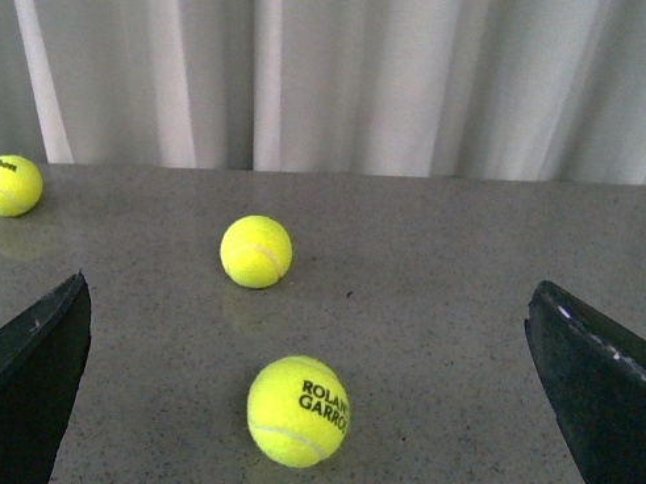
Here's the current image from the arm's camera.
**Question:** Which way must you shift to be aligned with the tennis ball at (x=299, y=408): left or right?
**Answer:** right

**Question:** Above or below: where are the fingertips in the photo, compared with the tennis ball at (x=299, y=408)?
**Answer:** above

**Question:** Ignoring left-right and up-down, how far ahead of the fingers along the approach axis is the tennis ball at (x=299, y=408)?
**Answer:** approx. 13.4 cm

